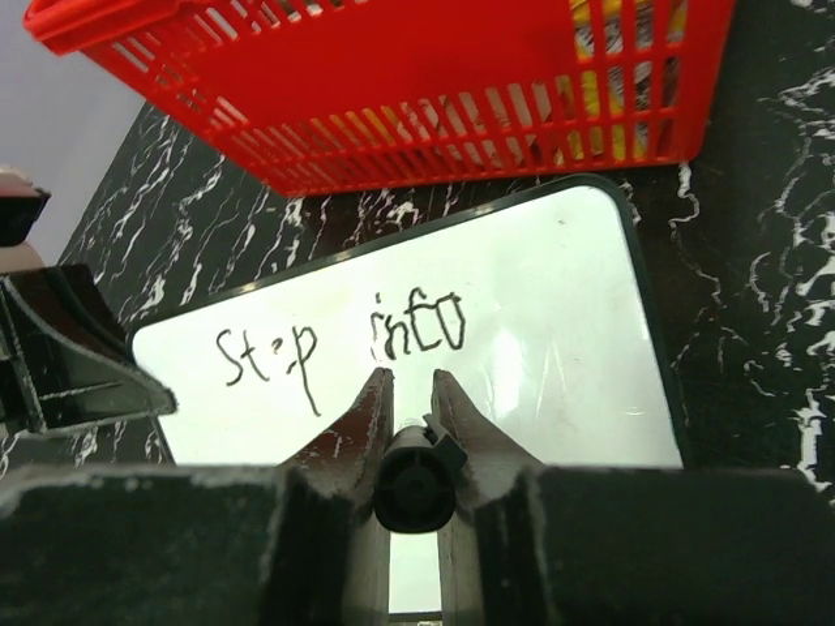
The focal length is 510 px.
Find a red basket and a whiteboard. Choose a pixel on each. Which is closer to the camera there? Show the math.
Red basket: at (326, 97), depth: about 35.5 cm
Whiteboard: at (512, 294), depth: about 23.9 cm
Compare the depths: 23.9 < 35.5
Closer to the camera: whiteboard
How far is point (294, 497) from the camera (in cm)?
4.0
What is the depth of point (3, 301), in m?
0.291
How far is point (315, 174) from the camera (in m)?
0.460
